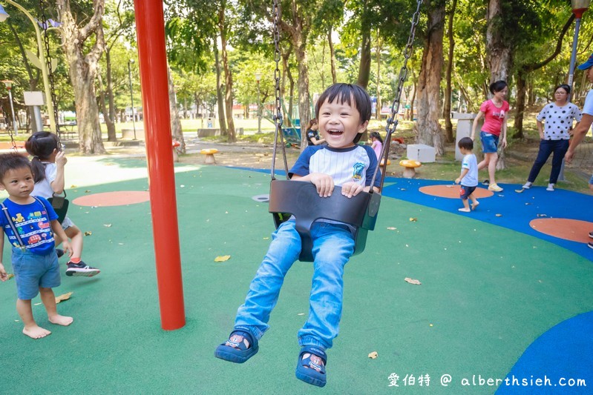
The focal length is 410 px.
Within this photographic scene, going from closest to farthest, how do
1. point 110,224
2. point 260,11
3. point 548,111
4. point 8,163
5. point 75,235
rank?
point 8,163, point 75,235, point 110,224, point 548,111, point 260,11

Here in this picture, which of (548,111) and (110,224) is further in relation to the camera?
(548,111)

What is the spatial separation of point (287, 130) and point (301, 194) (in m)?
16.0

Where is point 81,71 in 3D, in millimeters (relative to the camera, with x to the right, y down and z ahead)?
(-7165, -4200, 13719)

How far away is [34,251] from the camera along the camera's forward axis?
107 inches

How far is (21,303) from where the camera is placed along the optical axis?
9.21ft

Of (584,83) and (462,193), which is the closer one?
(462,193)

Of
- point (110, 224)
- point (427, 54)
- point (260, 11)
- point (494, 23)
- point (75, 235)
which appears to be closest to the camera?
point (75, 235)

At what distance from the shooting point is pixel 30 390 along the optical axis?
7.44ft

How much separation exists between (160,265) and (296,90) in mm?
32924

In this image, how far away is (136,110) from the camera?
71.1 meters

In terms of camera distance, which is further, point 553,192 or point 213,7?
point 213,7

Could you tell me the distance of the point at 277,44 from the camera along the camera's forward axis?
7.50 ft

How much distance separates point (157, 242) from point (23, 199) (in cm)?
89

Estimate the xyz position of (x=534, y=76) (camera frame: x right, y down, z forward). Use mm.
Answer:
(12601, -6399, 21797)

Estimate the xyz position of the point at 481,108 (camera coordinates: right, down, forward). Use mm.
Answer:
(3204, -1544, 7145)

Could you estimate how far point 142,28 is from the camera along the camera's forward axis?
2613 millimetres

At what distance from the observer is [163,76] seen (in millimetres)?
2729

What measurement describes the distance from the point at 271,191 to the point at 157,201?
1093 mm

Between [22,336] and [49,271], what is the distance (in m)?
0.47

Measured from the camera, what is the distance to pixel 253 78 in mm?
30562

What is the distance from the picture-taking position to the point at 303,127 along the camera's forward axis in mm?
13461

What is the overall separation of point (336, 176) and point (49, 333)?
7.45ft
